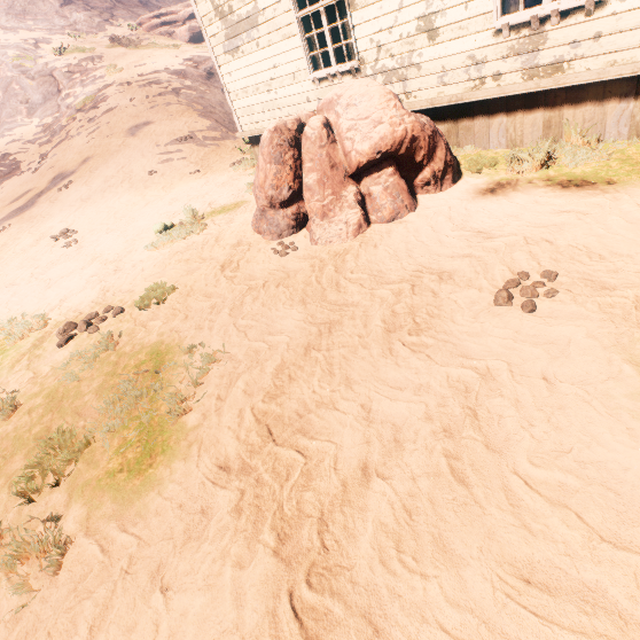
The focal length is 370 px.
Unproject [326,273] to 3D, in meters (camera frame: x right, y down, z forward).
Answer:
(0.09, -0.60, 4.58)

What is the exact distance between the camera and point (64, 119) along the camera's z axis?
797 inches

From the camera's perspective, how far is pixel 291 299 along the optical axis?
171 inches

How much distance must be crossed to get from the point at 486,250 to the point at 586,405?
2.15 m

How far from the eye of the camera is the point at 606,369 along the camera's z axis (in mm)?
2469

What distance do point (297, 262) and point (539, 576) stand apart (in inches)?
162

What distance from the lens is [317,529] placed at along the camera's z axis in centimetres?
221

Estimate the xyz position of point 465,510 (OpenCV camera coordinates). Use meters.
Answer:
(0.80, 1.04, 2.06)

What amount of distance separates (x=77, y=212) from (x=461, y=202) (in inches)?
469

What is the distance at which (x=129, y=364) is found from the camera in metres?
4.21

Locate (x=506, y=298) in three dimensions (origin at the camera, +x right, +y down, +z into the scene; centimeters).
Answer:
(166, -20, 323)

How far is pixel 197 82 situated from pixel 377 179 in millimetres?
20628

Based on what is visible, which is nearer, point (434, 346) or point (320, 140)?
point (434, 346)

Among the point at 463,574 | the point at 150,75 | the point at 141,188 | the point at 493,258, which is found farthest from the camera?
the point at 150,75

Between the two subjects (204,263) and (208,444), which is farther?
(204,263)

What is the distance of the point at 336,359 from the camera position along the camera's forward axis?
3308 mm

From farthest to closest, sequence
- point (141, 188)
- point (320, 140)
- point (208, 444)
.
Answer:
point (141, 188) → point (320, 140) → point (208, 444)

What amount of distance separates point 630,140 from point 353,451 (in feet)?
19.8

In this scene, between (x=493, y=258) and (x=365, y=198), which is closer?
(x=493, y=258)

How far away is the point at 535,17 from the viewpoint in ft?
16.1

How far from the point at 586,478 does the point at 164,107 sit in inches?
849

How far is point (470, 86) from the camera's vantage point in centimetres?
603

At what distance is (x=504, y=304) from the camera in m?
3.22
